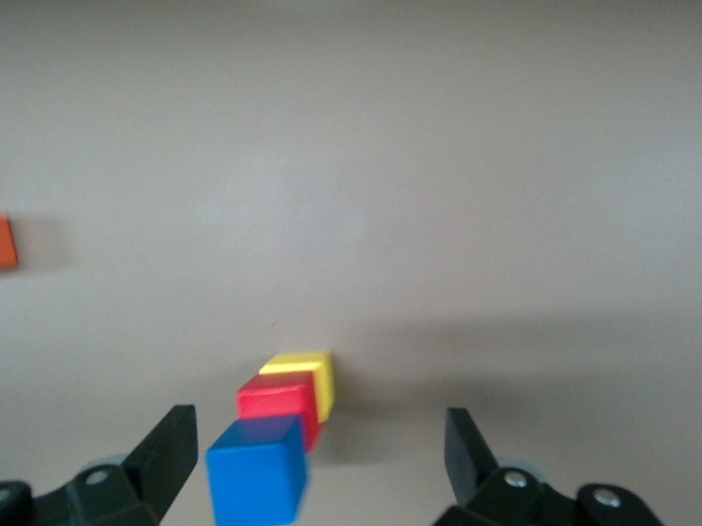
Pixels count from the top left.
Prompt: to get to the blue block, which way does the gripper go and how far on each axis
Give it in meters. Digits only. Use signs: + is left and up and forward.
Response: (0.044, -0.066, 0.074)

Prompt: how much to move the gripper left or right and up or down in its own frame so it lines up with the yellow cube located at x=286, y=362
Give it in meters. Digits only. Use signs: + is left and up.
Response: (0.044, -0.045)

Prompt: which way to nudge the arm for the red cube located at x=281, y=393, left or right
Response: left

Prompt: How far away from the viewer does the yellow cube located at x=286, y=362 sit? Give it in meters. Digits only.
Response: 0.357

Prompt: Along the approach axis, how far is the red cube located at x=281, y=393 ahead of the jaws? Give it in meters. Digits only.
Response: 0.123

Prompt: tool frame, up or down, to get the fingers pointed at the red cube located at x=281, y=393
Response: down

